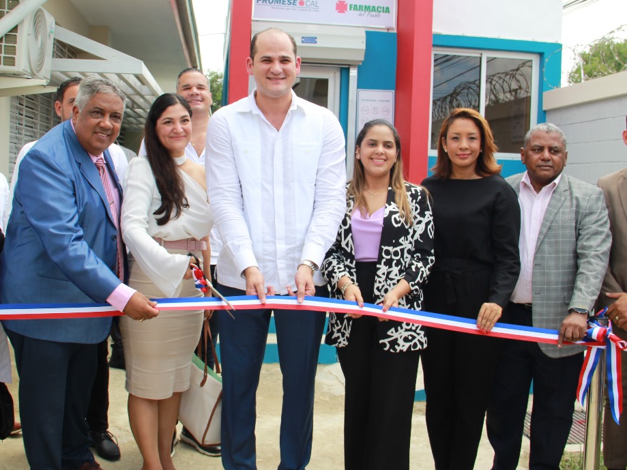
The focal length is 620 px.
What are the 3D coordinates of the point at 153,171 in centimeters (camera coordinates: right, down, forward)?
(-76, -30, 291)

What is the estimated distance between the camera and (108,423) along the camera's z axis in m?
3.93

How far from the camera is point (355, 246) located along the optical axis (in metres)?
2.96

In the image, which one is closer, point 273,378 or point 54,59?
point 273,378

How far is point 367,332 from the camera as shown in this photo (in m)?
2.91

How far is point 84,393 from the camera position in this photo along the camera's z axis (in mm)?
3163

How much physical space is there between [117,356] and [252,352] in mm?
2599

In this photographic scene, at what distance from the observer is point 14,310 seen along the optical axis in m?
2.64

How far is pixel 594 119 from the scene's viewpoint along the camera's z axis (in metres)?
7.08

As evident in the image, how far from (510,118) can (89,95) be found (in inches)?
268

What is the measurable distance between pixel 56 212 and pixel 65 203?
0.06 m

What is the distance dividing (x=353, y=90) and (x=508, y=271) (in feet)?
16.6

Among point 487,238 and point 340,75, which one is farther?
point 340,75

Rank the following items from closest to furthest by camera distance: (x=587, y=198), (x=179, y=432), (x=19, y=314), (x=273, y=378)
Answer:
1. (x=19, y=314)
2. (x=587, y=198)
3. (x=179, y=432)
4. (x=273, y=378)

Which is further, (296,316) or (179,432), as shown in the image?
(179,432)

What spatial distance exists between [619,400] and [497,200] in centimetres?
105

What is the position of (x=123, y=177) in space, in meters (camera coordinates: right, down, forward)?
(-0.94, -0.28, 3.01)

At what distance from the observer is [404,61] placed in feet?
23.8

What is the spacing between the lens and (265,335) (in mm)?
3032

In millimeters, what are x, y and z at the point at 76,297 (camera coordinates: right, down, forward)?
(-1091, 289, 2810)

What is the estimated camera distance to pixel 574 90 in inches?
289

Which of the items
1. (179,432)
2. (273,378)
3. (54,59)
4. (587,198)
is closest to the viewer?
(587,198)

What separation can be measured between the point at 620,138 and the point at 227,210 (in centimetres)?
530
